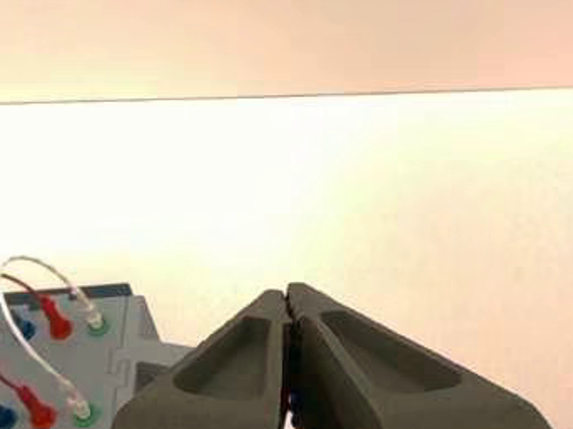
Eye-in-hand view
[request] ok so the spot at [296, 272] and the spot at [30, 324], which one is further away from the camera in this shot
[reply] Probably the spot at [296, 272].
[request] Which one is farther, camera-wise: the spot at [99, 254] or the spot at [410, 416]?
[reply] The spot at [99, 254] is farther.
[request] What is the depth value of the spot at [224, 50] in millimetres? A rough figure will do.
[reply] It's 645 millimeters away.
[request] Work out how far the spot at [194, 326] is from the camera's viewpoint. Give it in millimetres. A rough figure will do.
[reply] About 514 millimeters from the camera.
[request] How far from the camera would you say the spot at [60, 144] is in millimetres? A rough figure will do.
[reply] Around 664 millimeters.
